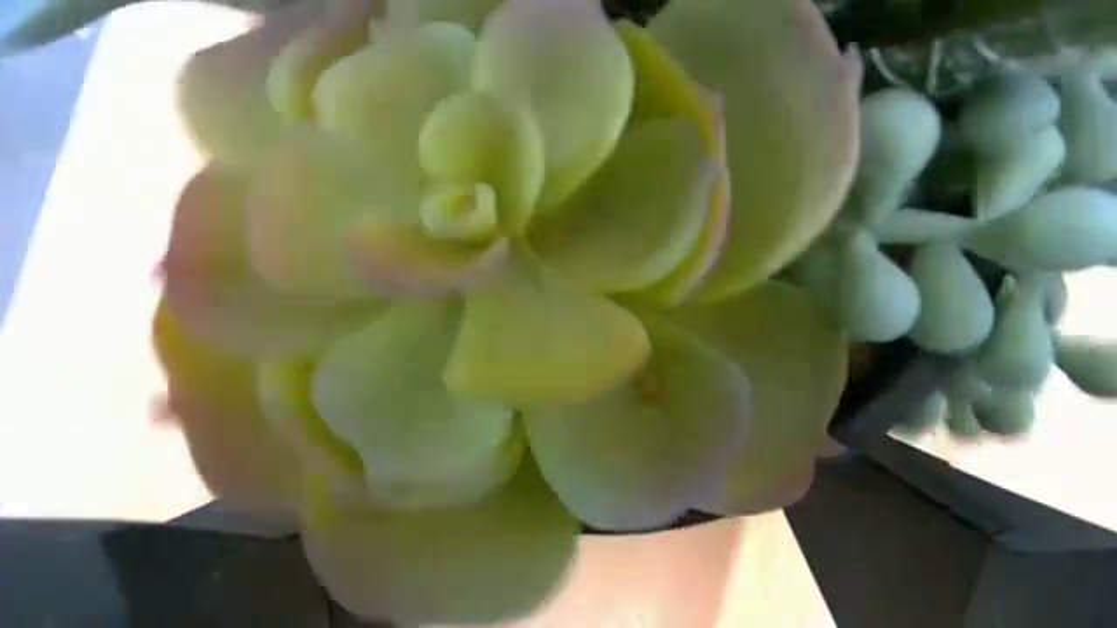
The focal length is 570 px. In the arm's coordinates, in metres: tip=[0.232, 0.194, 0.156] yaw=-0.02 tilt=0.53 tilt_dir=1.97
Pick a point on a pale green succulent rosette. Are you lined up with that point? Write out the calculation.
Pale green succulent rosette: pixel (507, 299)
Going straight down, the gripper lands at: (615, 418)
Offset right in the image ≈ -0.004 m
Offset up in the image ≈ 0.015 m
Image right, in the arm's axes = (cos(yaw), sin(yaw)) = (cos(-0.02), sin(-0.02)) = (1.000, -0.020)
Image up, in the arm's axes = (-sin(yaw), cos(yaw)) = (0.020, 1.000)
Move = offset right × image right + offset up × image up = -0.004 × (1.000, -0.020) + 0.015 × (0.020, 1.000) = (-0.004, 0.015) m
New position = tip + move = (0.232, 0.194) + (-0.004, 0.015) = (0.228, 0.209) m
Distance to move = √((-0.004)² + 0.015²) = 0.016 m
Lined up (within 0.02 m)? 0.016 < 0.02, so yes
